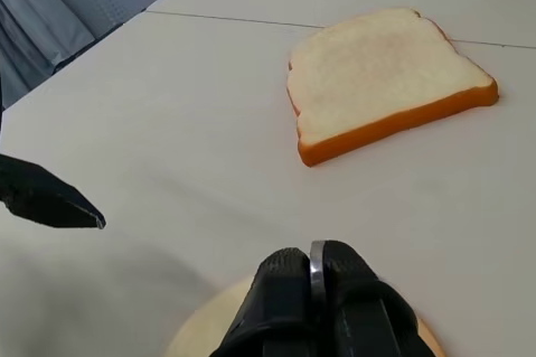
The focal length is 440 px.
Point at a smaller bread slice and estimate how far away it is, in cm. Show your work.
Location: (382, 74)
Edge pixels: (294, 105), (455, 50)
Size in pixels = sqrt((455 - 294)**2 + (105 - 50)**2) = 170 px
Physical size ~ 9.8 cm
Depth = focal length * physical size / size in pixels = 440 * 9.8 / 170 = 25.4 cm
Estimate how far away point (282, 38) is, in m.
0.38
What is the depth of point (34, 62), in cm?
117.1
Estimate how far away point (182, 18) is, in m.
0.53
